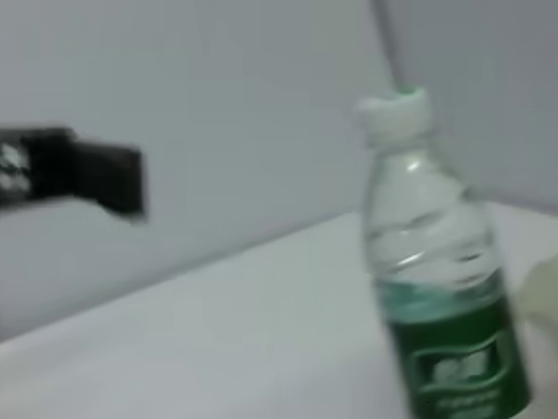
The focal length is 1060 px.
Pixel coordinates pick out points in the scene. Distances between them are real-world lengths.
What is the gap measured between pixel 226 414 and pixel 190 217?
31.7 cm

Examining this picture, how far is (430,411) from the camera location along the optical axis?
48.6 centimetres

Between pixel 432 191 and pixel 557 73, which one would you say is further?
pixel 557 73

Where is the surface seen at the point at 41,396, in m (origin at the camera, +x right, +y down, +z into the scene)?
(-0.162, 0.128, 0.736)

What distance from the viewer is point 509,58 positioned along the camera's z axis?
2.606ft

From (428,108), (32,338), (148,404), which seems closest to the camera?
(428,108)

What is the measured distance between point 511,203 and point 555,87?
13.3cm

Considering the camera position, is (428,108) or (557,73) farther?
(557,73)

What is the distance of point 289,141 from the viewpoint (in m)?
0.937

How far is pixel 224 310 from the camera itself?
805 millimetres

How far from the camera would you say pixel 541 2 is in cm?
73.8

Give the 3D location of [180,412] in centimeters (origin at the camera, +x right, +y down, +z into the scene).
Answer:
(-5.9, 12.2, 65.1)

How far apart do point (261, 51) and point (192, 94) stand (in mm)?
70

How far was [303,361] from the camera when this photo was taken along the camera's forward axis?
2.219 feet

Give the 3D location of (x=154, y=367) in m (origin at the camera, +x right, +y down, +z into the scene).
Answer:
(-0.085, 0.107, 0.733)

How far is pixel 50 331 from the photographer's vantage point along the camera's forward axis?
867 mm

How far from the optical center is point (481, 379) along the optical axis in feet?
1.555

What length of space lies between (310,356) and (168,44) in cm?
32.5

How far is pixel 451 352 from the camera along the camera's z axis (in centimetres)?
47.3

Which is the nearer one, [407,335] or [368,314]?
[407,335]

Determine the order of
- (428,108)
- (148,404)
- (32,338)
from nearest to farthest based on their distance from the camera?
(428,108), (148,404), (32,338)

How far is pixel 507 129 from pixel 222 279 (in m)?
0.259

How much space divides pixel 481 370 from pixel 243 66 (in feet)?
1.607
